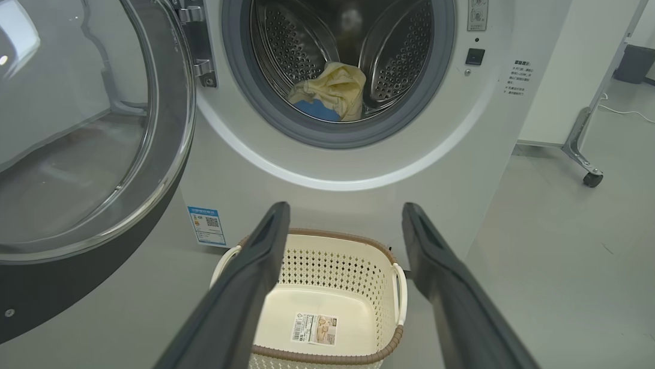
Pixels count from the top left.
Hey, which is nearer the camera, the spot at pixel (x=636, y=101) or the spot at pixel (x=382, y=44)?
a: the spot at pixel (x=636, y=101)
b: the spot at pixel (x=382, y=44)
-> b
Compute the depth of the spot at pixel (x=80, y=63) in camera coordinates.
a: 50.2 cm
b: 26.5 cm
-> b
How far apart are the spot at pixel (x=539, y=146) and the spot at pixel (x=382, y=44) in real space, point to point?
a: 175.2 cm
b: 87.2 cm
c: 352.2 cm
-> b
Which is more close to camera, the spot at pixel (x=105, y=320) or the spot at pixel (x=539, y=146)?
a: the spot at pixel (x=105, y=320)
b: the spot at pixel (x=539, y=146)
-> a
